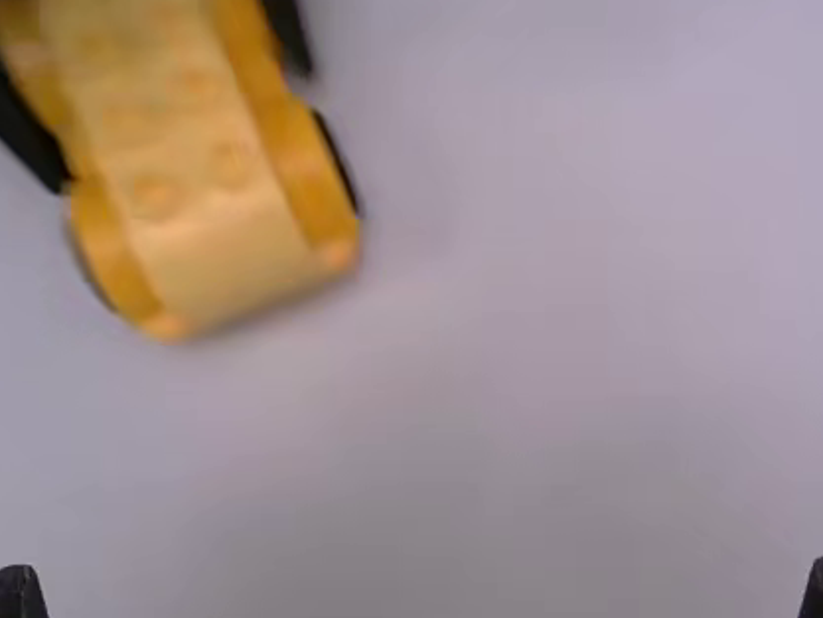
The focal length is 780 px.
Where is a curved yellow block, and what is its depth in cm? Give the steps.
Pixel: (210, 206)
Edge pixels: (67, 161), (281, 69)
Size in the image = √((281 − 67)² + (161 − 69)²) = 233 px
True size ≈ 4.9 cm
Distance from the camera = focal length × true size ÷ size in the image = 780 × 4.9 ÷ 233 = 16.4 cm
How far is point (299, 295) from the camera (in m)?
0.190
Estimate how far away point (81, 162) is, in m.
0.160
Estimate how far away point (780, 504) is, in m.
0.189
